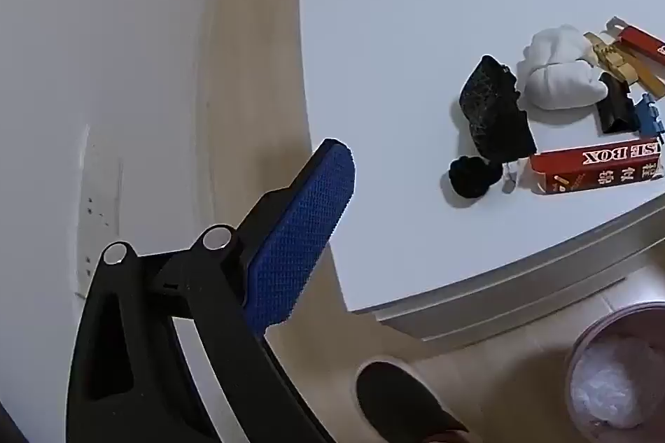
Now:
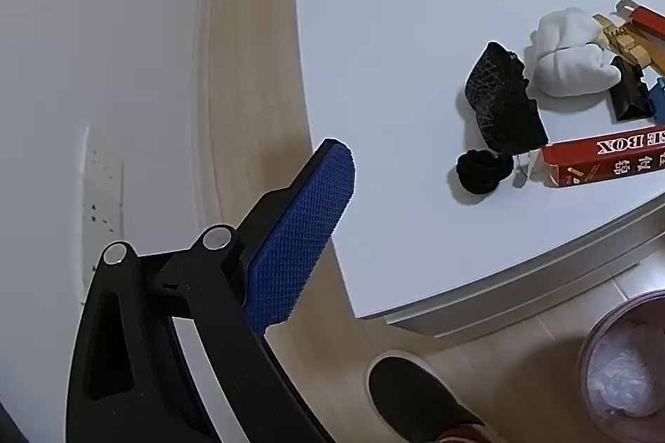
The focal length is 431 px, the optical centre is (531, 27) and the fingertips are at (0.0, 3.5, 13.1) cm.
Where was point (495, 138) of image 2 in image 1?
[486, 146]
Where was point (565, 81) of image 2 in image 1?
[555, 95]
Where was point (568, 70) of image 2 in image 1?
[558, 84]
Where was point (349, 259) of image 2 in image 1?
[345, 258]
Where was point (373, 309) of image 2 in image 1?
[364, 306]
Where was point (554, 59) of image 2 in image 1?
[545, 74]
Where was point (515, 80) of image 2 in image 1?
[507, 92]
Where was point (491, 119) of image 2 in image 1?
[483, 128]
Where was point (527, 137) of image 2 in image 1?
[517, 146]
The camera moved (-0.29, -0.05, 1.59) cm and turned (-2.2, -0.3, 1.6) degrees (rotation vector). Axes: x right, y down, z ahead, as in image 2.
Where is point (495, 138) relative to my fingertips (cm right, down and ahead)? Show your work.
Same point in image 1: (486, 146)
Lens distortion: too large to triangulate
Estimated depth: about 23.3 cm
Right of the camera = (x - centre x) * depth / focal length = (495 - 531) * 23.3 / 431 = -1.9 cm
Down from the camera = (y - centre y) * depth / focal length = (138 - 27) * 23.3 / 431 = 6.0 cm
Offset = (right, down, depth) - fingertips = (-1.9, 6.0, 23.3) - (0.0, 3.5, 13.1) = (-1.9, 2.5, 10.2) cm
Between the fingers? no
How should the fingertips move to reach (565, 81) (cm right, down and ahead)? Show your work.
Same point in image 1: (555, 95)
Lens distortion: small
Corrected for the turn = (555, 95) rotated by (2.2, 0.3, -1.6) degrees = (559, 77)
Parallax in x = 559 - 565 = -6 px, too small to triangulate
Estimated depth: about 25.8 cm
Right of the camera = (x - centre x) * depth / focal length = (565 - 531) * 25.8 / 431 = 2.0 cm
Down from the camera = (y - centre y) * depth / focal length = (81 - 27) * 25.8 / 431 = 3.2 cm
Offset = (right, down, depth) - fingertips = (2.0, 3.2, 25.8) - (0.0, 3.5, 13.1) = (2.0, -0.3, 12.7) cm
Between the fingers? no
